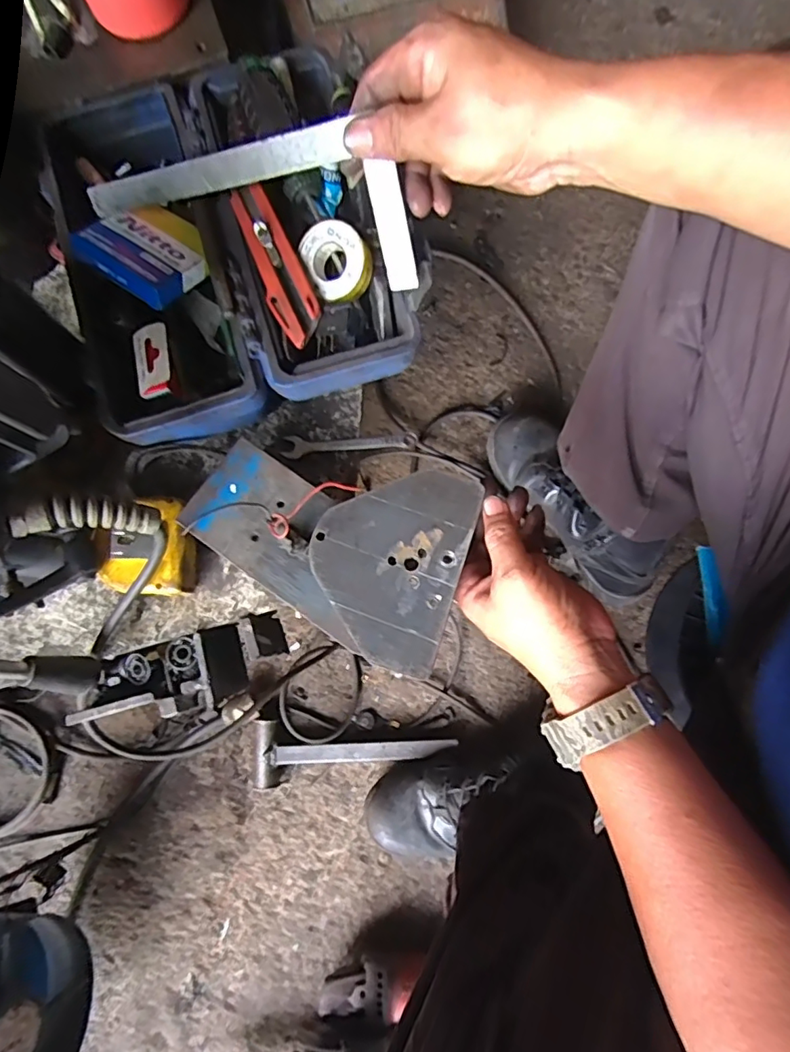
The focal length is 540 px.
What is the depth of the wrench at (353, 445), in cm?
44.5
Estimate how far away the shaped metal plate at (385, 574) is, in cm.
37.5
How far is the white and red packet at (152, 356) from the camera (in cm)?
39.4
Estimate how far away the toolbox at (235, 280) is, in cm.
41.4
